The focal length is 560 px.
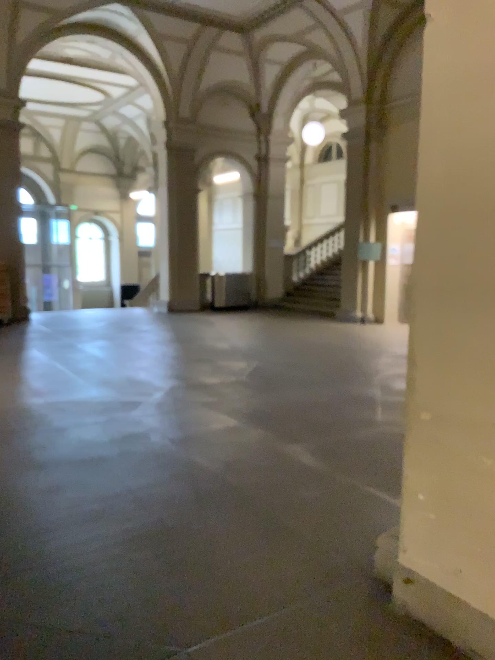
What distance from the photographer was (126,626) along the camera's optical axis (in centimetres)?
233

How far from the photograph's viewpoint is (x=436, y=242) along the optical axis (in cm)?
218

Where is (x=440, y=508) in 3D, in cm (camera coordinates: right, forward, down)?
(77, 223, 72)

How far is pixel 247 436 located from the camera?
471cm

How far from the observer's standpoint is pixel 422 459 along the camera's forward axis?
7.53 feet

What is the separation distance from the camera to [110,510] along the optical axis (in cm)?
334

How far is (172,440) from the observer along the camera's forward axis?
456 cm

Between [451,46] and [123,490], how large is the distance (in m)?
3.05

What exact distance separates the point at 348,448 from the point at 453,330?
2.49 metres

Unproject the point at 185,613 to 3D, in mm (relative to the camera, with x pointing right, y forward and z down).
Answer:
(-272, 2412, 1234)

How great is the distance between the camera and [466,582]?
215 centimetres

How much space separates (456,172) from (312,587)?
192 centimetres

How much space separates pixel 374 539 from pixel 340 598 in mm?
578

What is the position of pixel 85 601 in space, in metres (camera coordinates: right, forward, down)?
(-0.73, 2.49, 1.22)

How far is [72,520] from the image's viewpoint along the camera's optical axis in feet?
10.5

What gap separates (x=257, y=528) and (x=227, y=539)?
0.21 meters

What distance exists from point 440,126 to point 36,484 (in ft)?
10.6

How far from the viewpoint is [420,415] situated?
2.29m
